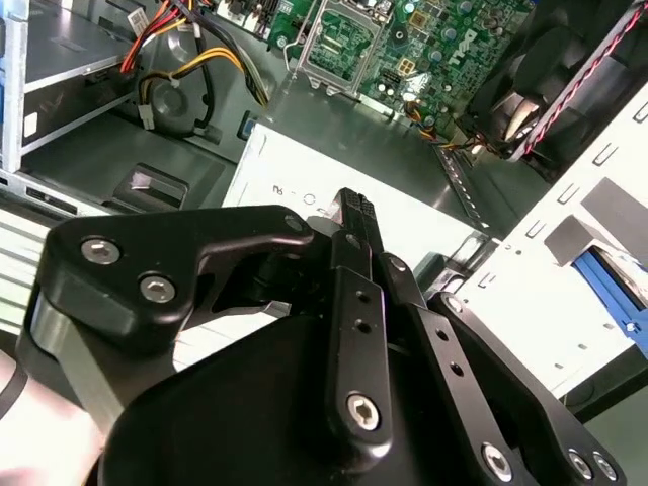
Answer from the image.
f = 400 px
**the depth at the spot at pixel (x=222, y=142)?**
35.3 centimetres

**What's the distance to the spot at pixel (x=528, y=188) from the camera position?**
22.3 centimetres

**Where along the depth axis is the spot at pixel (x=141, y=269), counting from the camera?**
7.4 centimetres

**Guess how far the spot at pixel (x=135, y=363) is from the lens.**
6.9 centimetres

